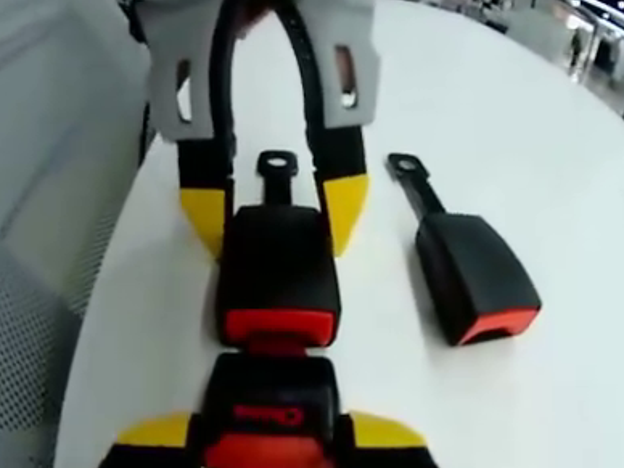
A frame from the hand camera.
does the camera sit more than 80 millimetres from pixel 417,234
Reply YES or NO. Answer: YES
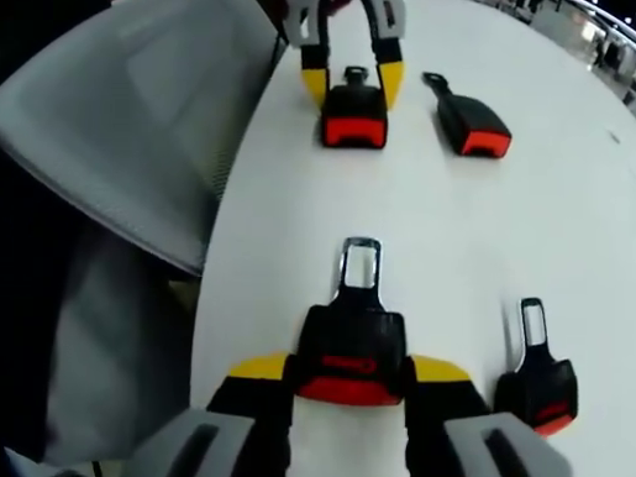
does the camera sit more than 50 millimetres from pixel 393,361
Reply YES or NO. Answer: YES
